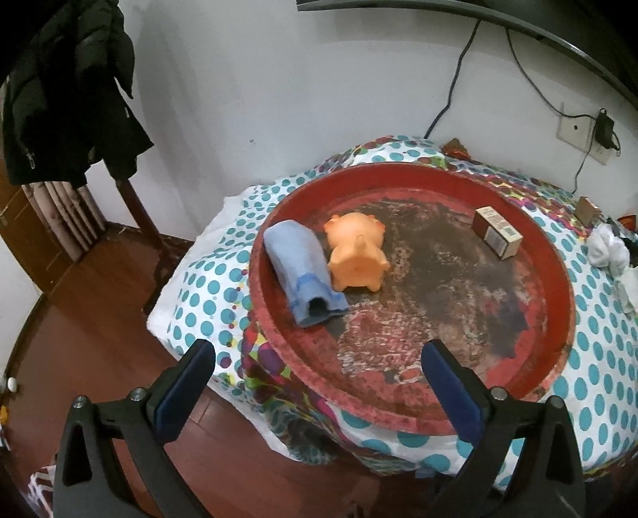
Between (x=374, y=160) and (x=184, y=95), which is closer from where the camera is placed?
(x=374, y=160)

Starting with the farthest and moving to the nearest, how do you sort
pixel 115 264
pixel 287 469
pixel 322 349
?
pixel 115 264 > pixel 287 469 > pixel 322 349

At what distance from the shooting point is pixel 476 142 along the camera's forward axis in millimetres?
377

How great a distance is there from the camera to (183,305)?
1.262 ft

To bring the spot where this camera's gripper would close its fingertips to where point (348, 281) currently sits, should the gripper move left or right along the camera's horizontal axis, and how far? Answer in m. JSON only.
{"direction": "right", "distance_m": 0.026}

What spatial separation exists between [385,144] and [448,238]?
24.5 centimetres

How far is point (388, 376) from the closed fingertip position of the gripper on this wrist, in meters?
0.075

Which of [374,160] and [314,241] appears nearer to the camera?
[314,241]

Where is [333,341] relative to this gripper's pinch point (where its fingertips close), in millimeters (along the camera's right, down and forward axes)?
(13, 21, 58)

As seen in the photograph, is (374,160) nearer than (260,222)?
Yes

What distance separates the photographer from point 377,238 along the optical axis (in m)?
0.216

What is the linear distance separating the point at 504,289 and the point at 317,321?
192 millimetres

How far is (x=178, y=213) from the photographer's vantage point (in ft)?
3.331

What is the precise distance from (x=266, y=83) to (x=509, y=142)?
0.558 metres

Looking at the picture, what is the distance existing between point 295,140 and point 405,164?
0.351m

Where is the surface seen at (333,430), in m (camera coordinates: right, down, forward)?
(0.014, 0.147, 0.191)

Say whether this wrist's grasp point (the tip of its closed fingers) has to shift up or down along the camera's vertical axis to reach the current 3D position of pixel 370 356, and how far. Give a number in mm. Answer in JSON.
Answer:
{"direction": "down", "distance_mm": 31}

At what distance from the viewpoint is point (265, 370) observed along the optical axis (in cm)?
19.3

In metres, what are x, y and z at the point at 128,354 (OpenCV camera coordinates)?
(-0.894, 0.397, 0.858)

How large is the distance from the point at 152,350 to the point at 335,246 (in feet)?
3.484

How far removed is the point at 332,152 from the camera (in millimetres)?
542

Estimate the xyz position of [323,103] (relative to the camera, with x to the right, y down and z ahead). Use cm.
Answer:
(1.3, -37.1, 45.4)

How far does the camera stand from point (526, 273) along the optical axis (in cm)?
20.4

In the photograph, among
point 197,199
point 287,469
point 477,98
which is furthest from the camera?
point 197,199

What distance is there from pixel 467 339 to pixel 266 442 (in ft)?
2.342

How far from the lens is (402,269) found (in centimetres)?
23.2

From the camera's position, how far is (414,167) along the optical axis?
30.6cm
